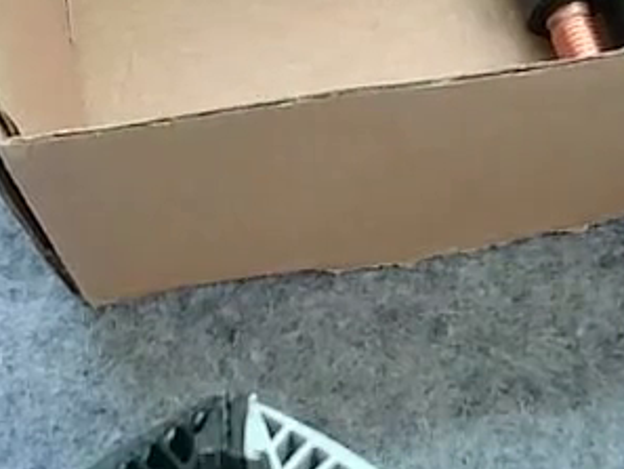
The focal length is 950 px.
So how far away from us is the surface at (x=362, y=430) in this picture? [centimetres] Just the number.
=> 17.1
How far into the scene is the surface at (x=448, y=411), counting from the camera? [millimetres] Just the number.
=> 172
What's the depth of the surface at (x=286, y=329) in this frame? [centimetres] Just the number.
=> 18.0
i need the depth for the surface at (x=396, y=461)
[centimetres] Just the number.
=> 16.8
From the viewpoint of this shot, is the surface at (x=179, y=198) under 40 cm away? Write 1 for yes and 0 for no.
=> 1
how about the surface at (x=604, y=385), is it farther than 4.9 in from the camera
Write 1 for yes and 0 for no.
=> 1
